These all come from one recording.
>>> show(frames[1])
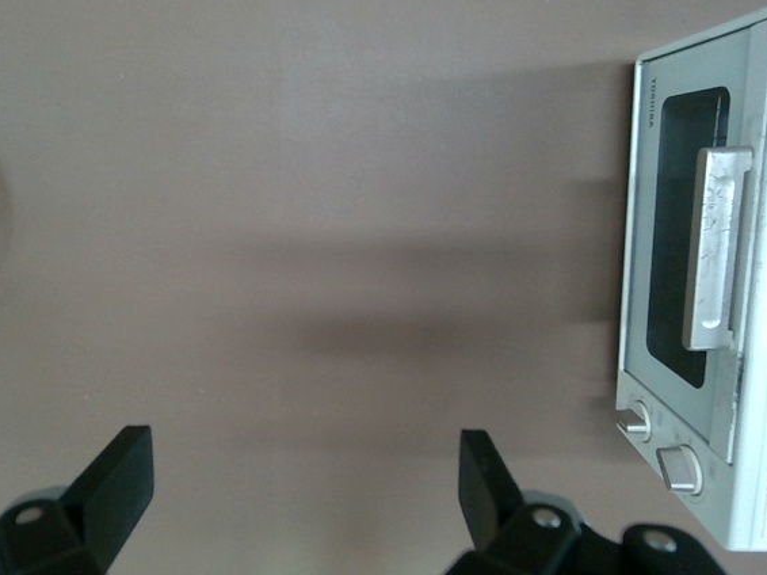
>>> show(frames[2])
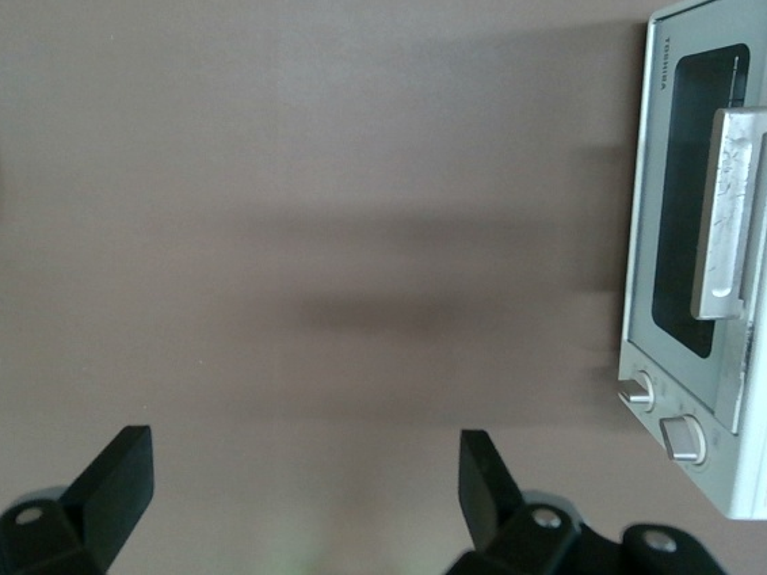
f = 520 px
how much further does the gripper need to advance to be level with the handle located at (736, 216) 6.9 in
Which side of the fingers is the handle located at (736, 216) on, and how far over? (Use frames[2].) 9.8 in to the right
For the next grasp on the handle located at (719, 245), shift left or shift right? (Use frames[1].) right
